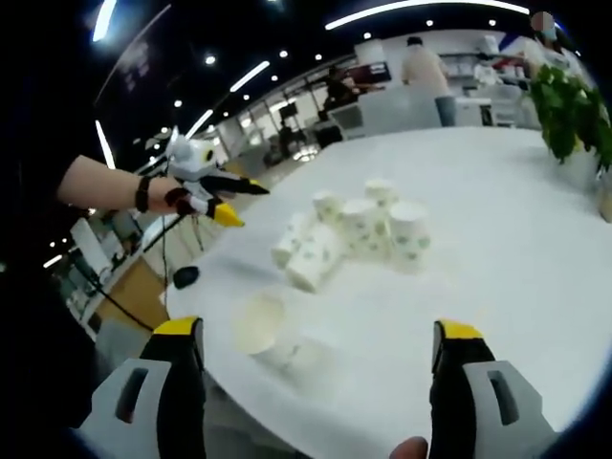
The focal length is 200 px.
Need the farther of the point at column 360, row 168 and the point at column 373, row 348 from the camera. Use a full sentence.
When the point at column 360, row 168 and the point at column 373, row 348 are compared by camera distance, the farther is the point at column 360, row 168.
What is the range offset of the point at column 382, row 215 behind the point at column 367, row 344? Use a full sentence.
Relative to the point at column 367, row 344, the point at column 382, row 215 is further back by 0.084 meters.
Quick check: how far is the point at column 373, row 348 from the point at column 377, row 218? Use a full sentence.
The real-world distance between the point at column 373, row 348 and the point at column 377, row 218 is approximately 0.167 meters.
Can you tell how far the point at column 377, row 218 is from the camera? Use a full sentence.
Relative to the camera, the point at column 377, row 218 sits at a depth of 0.269 meters.
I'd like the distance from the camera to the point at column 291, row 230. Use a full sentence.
In camera coordinates, the point at column 291, row 230 has a depth of 0.340 meters.
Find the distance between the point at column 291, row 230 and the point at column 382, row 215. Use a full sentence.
The point at column 291, row 230 and the point at column 382, row 215 are 0.151 meters apart.
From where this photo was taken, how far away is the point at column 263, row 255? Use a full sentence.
Looking through the camera, the point at column 263, row 255 is about 0.424 meters away.
